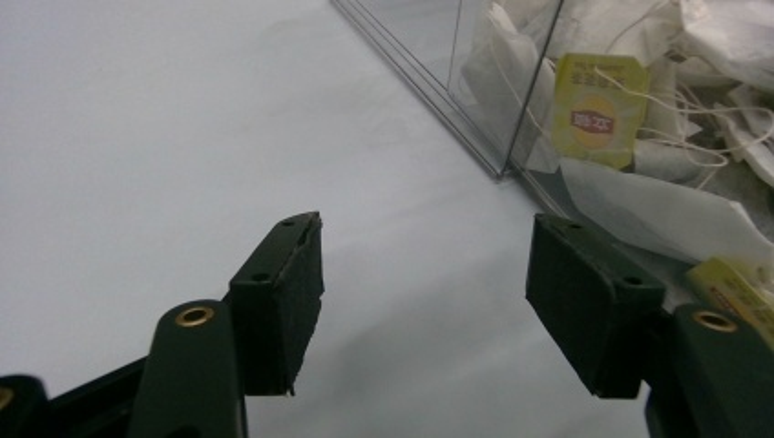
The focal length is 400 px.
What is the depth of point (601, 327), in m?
0.07
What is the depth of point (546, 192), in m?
0.15
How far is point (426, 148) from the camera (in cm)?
17.6
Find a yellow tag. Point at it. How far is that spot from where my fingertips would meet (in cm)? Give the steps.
Where the fingertips would meet: pixel (420, 245), depth ≈ 11.4 cm
Yellow tag: pixel (597, 112), depth ≈ 11.5 cm
Forward = object depth - fingertip depth = 11.5 - 11.4 = 0.1 cm
Right of the fingertips ≈ 5.2 cm
Down from the fingertips ≈ -3.9 cm
Total distance = √(forward² + right² + down²) = √(0.1² + 5.2² + (-3.9)²) = 6.5 cm
